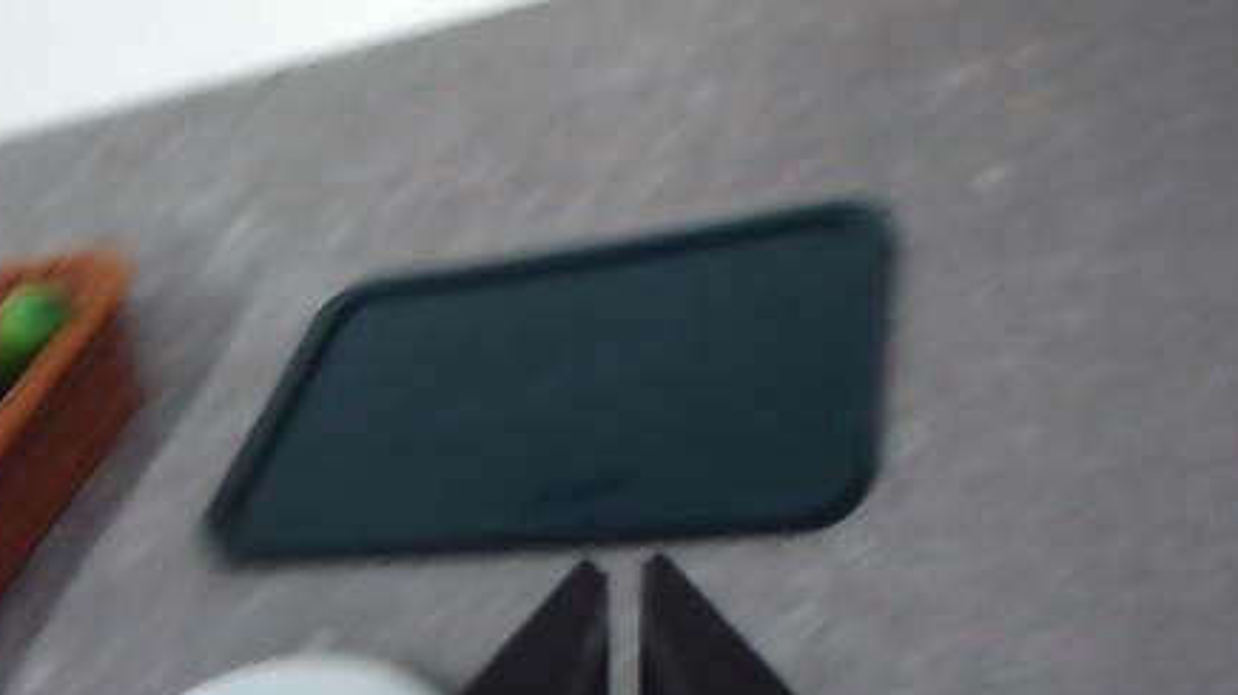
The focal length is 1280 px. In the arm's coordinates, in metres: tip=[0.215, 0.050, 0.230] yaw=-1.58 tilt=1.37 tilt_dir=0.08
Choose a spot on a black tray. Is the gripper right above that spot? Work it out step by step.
Black tray: at (567, 385)
Spot straight below the gripper: below the picture
Offset right in the picture ~ -0.101 m
Offset up in the picture ~ 0.302 m
Picture right, in the arm's axes = (cos(yaw), sin(yaw)) = (cos(-1.58), sin(-1.58)) = (-0.009, -1.000)
Picture up, in the arm's axes = (-sin(yaw), cos(yaw)) = (1.000, -0.009)
Move = offset right * picture right + offset up * picture up = -0.101 * (-0.009, -1.000) + 0.302 * (1.000, -0.009) = (0.303, 0.098) m
Goal = tip + move = (0.215, 0.050) + (0.303, 0.098) = (0.518, 0.148) m
Length of the move = sqrt(0.303**2 + 0.098**2) = 0.318 m
Lined up (within 0.02 m)? 0.318 >= 0.02, so no
